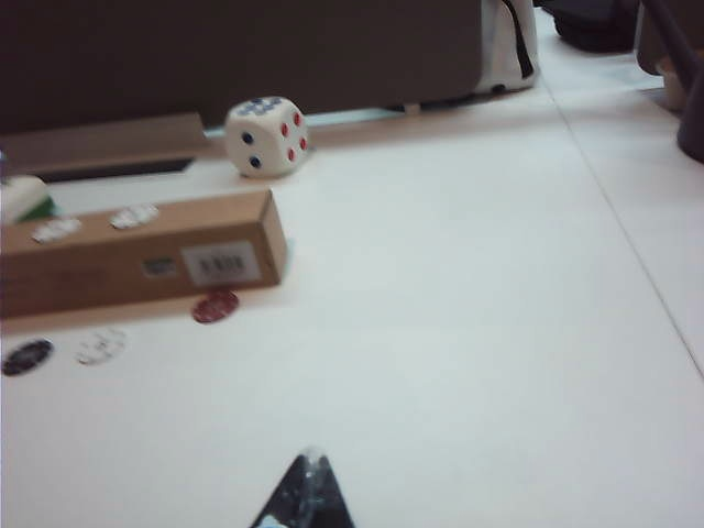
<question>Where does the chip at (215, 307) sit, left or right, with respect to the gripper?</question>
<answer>left</answer>
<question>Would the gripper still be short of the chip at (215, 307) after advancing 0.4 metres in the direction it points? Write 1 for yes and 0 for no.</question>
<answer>0</answer>
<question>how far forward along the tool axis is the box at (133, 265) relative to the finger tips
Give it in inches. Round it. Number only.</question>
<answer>12</answer>
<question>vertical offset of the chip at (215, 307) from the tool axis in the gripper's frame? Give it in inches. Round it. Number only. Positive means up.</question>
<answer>-7</answer>
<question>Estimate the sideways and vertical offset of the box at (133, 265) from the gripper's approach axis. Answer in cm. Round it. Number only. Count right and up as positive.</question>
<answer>(-19, -15)</answer>
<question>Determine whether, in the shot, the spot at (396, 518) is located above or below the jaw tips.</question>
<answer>below</answer>
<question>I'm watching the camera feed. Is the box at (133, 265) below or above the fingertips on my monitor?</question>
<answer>above</answer>
